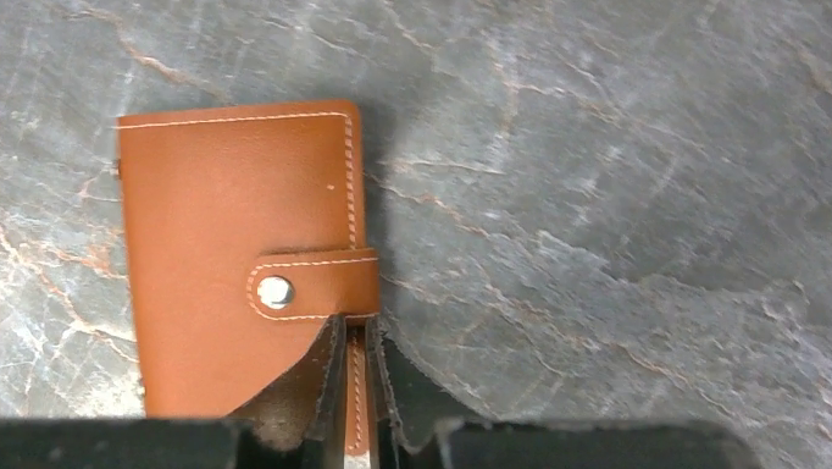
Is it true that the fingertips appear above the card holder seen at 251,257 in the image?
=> No.
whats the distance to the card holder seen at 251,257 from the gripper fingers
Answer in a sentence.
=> The gap from the gripper tips to the card holder seen at 251,257 is around 3.6 centimeters.
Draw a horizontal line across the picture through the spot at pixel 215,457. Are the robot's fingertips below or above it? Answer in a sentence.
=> In the picture, the robot's fingertips are above the spot at pixel 215,457.
